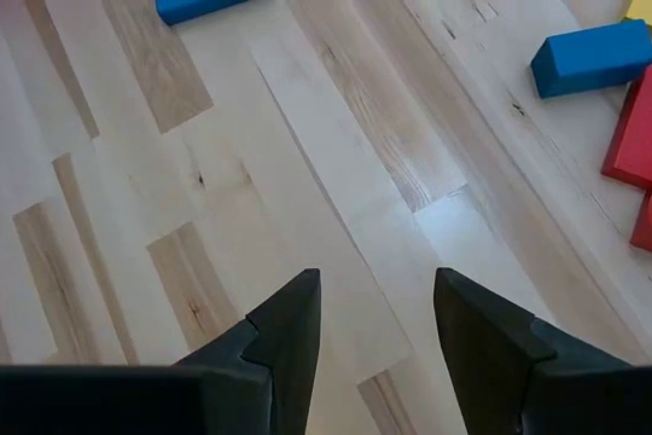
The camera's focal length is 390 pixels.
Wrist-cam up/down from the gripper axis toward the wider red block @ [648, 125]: Up.
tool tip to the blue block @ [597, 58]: 235 mm.
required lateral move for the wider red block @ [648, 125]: Right.
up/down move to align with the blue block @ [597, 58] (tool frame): 66 mm up.
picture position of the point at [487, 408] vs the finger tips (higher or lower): Lower.
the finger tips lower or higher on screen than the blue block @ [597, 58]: Lower.
